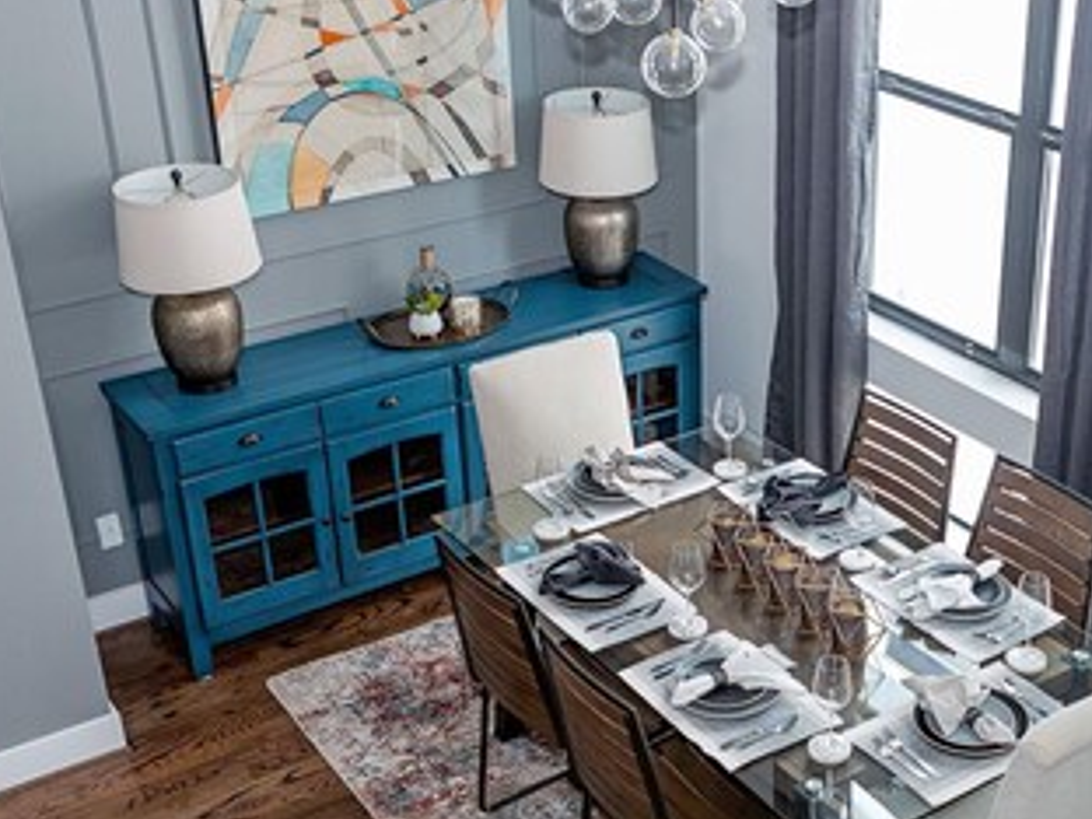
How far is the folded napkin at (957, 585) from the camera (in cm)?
461.7
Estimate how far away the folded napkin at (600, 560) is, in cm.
471.5
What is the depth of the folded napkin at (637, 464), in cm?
523.4
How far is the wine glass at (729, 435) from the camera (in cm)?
513.7
